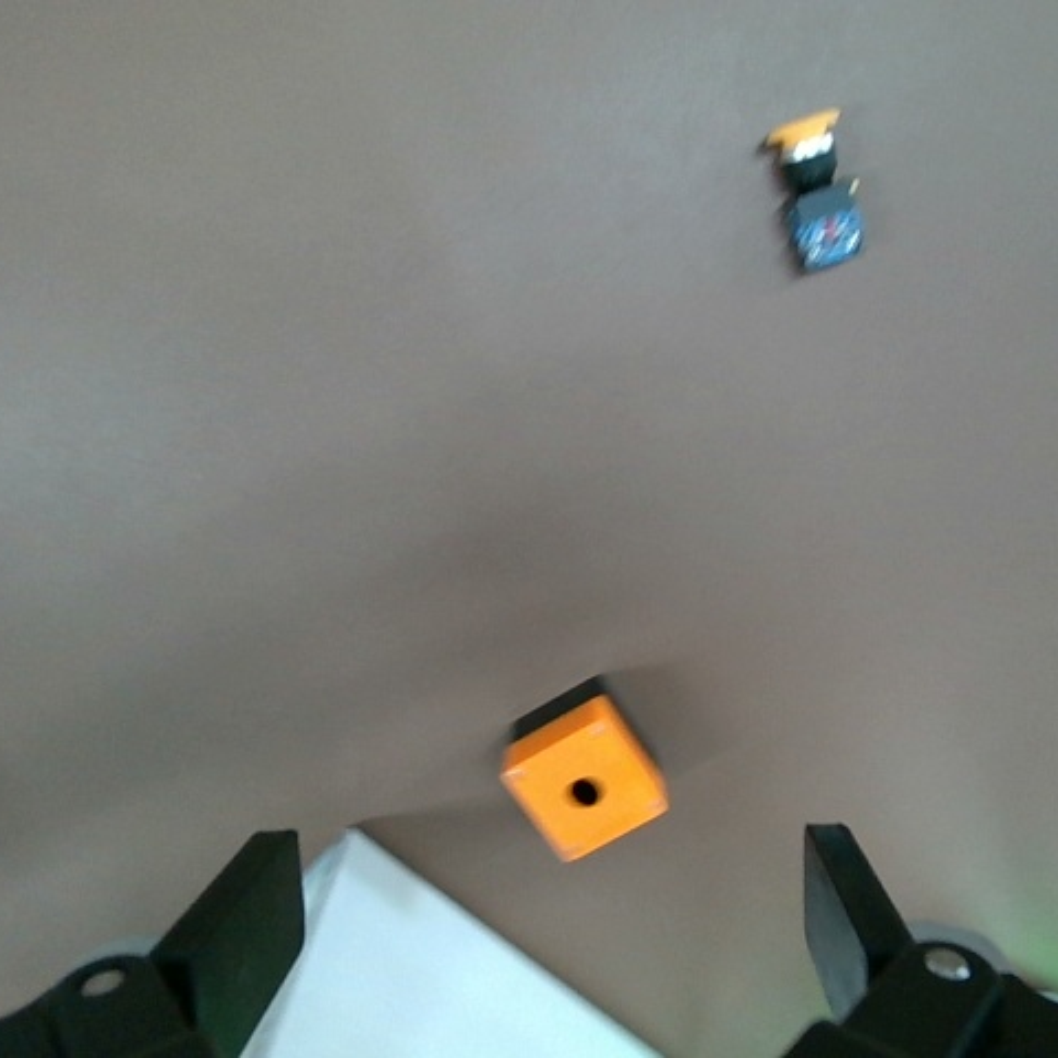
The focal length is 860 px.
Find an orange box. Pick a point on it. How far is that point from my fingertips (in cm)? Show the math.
Where the fingertips would meet: pixel (552, 843), depth ≈ 16.4 cm
Orange box: pixel (576, 770), depth ≈ 52.1 cm
Forward = object depth − fingertip depth = 52.1 − 16.4 = 35.7 cm
Right of the fingertips ≈ -0.9 cm
Down from the fingertips ≈ 8.6 cm
Straight-line distance = √(forward² + right² + down²) = √(35.7² + (-0.9)² + 8.6²) = 36.7 cm
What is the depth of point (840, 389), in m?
0.518
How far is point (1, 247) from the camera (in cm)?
48.4
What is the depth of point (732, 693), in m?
0.575
